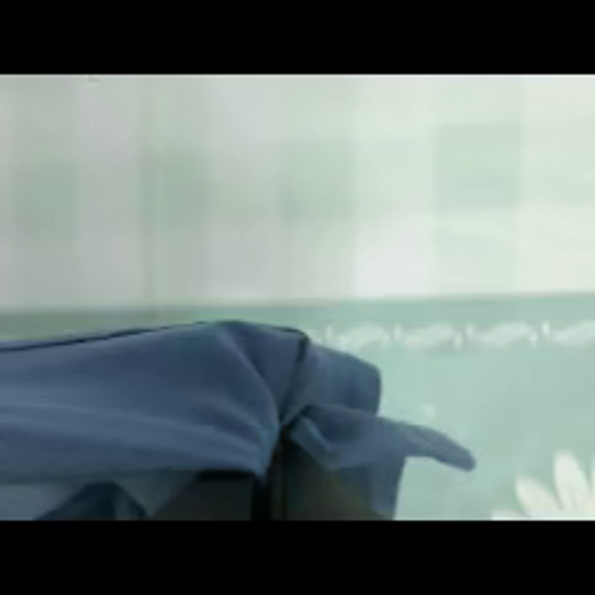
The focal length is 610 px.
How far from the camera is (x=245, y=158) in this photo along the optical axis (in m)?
0.335

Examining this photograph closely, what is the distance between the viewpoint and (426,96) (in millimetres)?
312

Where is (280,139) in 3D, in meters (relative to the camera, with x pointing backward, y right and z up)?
(-0.330, 0.012, 0.104)

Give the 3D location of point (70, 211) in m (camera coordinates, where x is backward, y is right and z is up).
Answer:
(-0.363, -0.112, 0.071)

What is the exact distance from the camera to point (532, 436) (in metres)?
0.306

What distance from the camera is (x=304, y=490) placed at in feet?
0.484

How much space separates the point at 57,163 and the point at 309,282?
168 millimetres

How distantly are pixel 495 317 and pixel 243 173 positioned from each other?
6.05 inches

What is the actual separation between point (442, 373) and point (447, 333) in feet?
0.068

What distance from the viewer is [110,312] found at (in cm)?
36.0

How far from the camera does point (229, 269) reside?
0.341 meters

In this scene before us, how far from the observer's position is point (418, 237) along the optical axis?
0.316 m

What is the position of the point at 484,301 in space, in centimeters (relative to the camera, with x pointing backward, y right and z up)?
(-30.9, 11.5, 1.5)

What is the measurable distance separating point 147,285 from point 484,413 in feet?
0.647

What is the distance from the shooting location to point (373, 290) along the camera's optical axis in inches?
12.70

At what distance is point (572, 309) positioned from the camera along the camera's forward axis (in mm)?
300

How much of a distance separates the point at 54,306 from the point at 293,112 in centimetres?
18.1

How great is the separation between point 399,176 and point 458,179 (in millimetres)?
29
